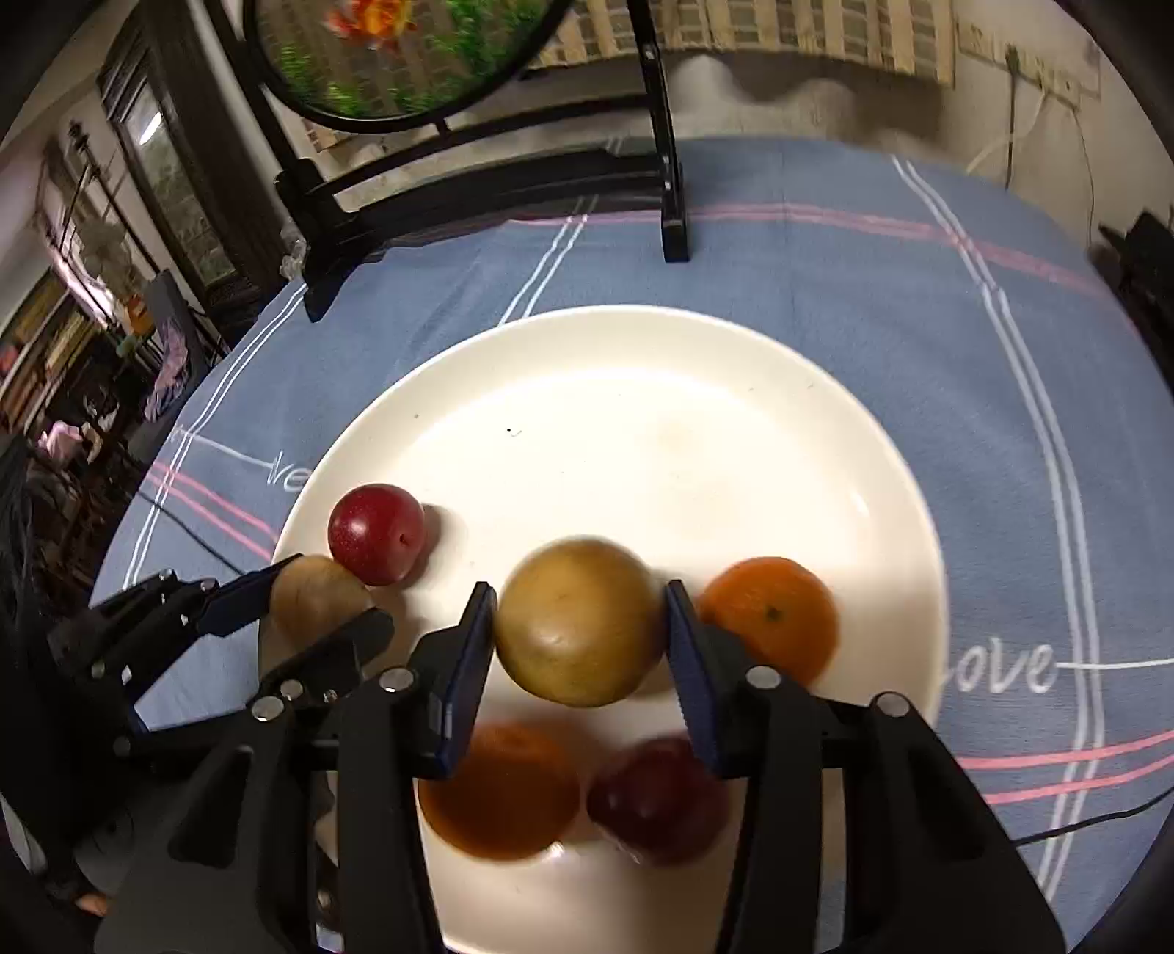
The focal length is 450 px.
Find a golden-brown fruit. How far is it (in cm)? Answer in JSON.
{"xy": [580, 617], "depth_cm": 9.9}
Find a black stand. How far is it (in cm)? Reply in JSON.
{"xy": [340, 240], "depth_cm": 36.8}
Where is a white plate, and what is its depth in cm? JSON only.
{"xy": [687, 439], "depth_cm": 17.7}
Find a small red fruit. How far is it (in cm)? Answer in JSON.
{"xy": [376, 534], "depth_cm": 15.3}
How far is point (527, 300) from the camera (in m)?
0.278
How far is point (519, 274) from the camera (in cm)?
29.8
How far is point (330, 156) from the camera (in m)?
0.893
